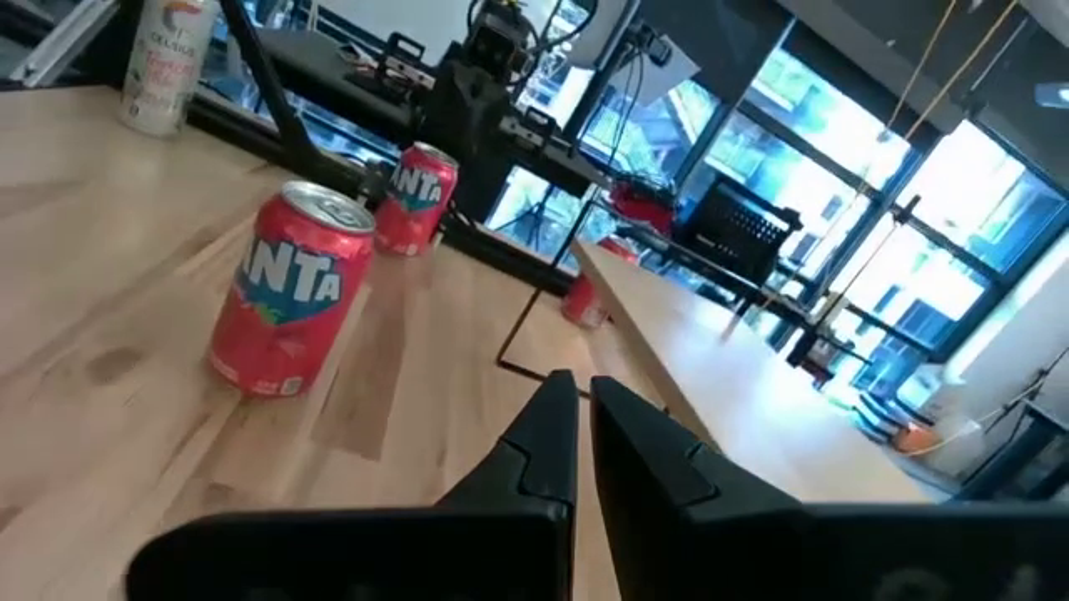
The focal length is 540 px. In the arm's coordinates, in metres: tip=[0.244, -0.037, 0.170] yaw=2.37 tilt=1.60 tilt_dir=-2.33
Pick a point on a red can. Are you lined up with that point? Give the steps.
Red can: pixel (303, 267)
Where the gripper would land if lowered vertically: below the picture
Error right in the picture ≈ -0.110 m
Error up in the picture ≈ 0.183 m
Picture right, in the arm's axes = (cos(yaw), sin(yaw)) = (cos(2.37), sin(2.37)) = (-0.717, 0.697)
Picture up, in the arm's axes = (-sin(yaw), cos(yaw)) = (-0.697, -0.717)
Move = error right · picture right + error up · picture up = -0.110 · (-0.717, 0.697) + 0.183 · (-0.697, -0.717) = (-0.049, -0.208) m
Goal = tip + move = (0.244, -0.037) + (-0.049, -0.208) = (0.195, -0.245) m
Length of the move = √((-0.049)² + (-0.208)²) = 0.214 m
Lined up (within 0.02 m)? 0.214 ≥ 0.02, so no
